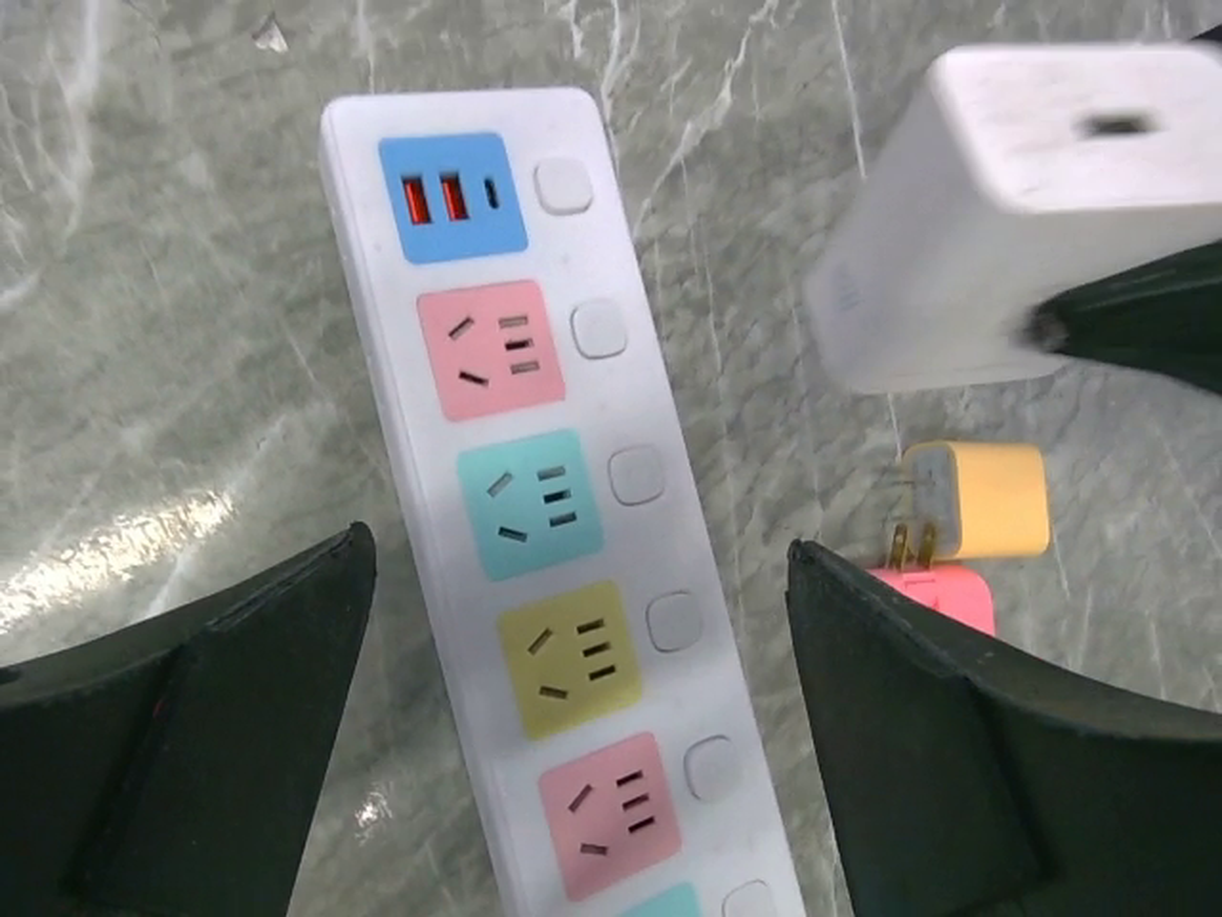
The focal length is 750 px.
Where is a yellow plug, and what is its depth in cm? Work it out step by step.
Location: (982, 491)
Edges: (911, 502), (1046, 495)
Size in pixels = sqrt((1046 - 911)^2 + (502 - 495)^2) = 135 px
Physical size: about 4.7 cm
Distance = focal length * physical size / size in pixels = 750 * 4.7 / 135 = 26.1 cm
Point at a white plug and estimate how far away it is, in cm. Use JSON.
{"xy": [1041, 170], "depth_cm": 10.3}
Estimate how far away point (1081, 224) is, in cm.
10.6
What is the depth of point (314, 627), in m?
0.120
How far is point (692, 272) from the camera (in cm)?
25.8
